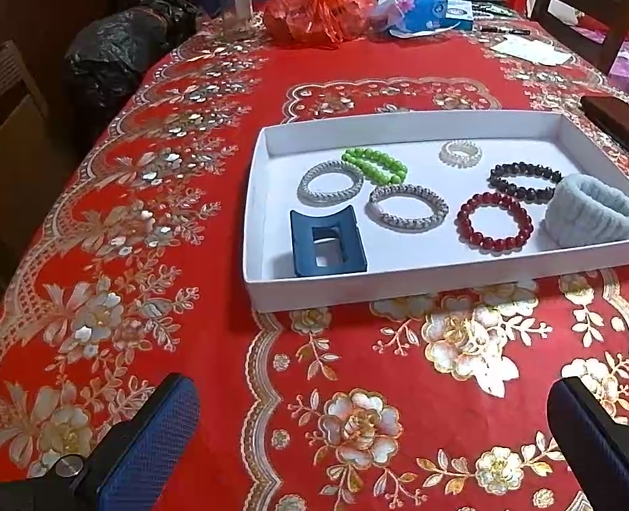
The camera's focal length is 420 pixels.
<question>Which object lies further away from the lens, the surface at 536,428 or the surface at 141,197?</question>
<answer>Looks like the surface at 141,197.</answer>
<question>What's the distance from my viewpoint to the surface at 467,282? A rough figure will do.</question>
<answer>Its depth is about 27 cm.</answer>
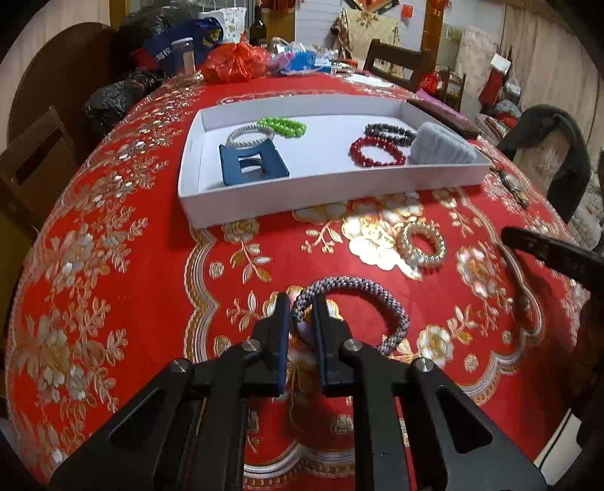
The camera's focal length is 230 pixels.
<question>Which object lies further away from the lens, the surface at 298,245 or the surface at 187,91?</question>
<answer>Looks like the surface at 187,91.</answer>
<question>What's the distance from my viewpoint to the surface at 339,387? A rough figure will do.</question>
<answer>Its depth is about 6 cm.</answer>
